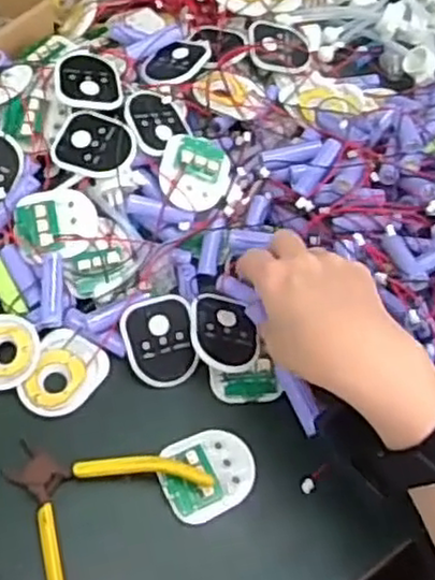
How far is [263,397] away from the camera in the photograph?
0.503 metres

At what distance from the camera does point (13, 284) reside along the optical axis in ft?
1.695

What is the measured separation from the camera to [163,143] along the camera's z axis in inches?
21.18

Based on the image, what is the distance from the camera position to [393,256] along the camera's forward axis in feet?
1.665

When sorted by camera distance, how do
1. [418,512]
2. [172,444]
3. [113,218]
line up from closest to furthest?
[418,512] < [172,444] < [113,218]

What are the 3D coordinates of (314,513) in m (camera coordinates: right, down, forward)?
(0.059, 0.135, 0.471)

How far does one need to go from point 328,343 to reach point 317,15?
378 millimetres

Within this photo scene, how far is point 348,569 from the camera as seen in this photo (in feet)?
1.497

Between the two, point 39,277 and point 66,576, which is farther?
point 39,277

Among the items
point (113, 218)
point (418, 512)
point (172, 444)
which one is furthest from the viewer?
point (113, 218)

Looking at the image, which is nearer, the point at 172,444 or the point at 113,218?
the point at 172,444

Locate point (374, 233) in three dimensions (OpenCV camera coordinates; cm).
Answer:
(11.0, -4.0, 52.2)

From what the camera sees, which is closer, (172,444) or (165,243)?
(172,444)

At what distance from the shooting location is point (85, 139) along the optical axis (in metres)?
0.528

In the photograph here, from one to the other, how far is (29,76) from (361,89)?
0.904 ft

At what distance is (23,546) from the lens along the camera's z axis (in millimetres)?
443

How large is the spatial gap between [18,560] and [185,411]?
13.0 centimetres

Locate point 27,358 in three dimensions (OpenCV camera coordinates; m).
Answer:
(-0.122, 0.043, 0.486)

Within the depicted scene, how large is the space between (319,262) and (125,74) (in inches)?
9.90

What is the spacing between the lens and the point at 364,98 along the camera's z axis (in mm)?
622

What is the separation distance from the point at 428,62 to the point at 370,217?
0.684ft

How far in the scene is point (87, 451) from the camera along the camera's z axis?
476mm

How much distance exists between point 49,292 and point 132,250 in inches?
2.58
